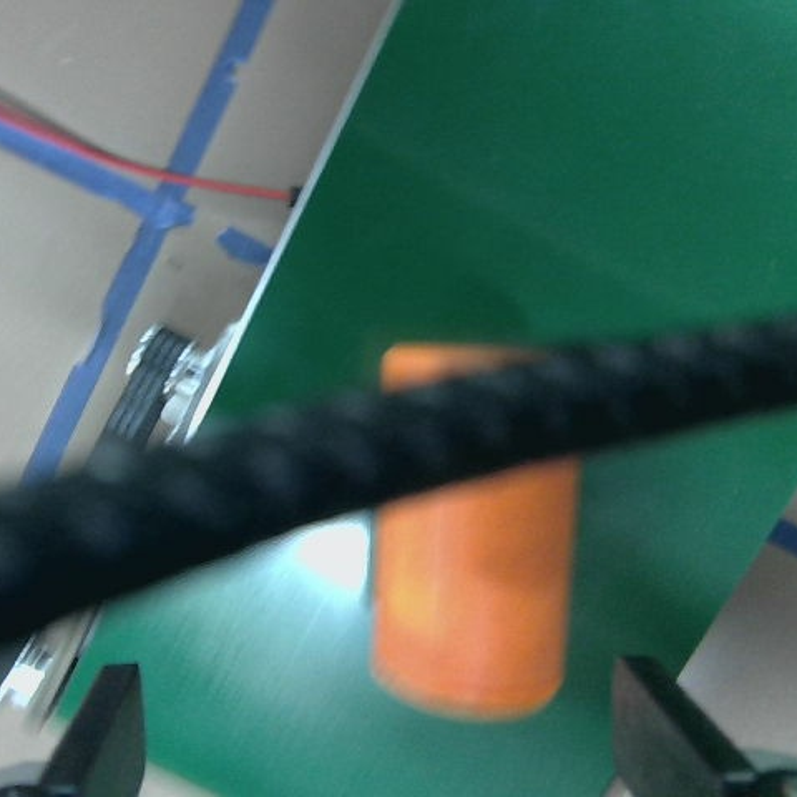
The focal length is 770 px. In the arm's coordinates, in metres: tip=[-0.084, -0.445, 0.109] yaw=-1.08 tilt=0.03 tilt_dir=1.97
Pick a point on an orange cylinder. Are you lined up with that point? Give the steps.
Orange cylinder: at (470, 555)
Going straight down, the gripper lands at: (363, 591)
Offset right in the picture: about 0.024 m
Offset up in the picture: about 0.019 m
Picture right, in the arm's axes = (cos(yaw), sin(yaw)) = (cos(-1.08), sin(-1.08)) = (0.471, -0.882)
Picture up, in the arm's axes = (-sin(yaw), cos(yaw)) = (0.882, 0.471)
Move = offset right * picture right + offset up * picture up = 0.024 * (0.471, -0.882) + 0.019 * (0.882, 0.471) = (0.028, -0.012) m
Target = tip + move = (-0.084, -0.445) + (0.028, -0.012) = (-0.056, -0.457) m
Distance to move = sqrt(0.028^2 + (-0.012)^2) = 0.030 m
Lined up (within 0.02 m)? 0.030 >= 0.02, so no
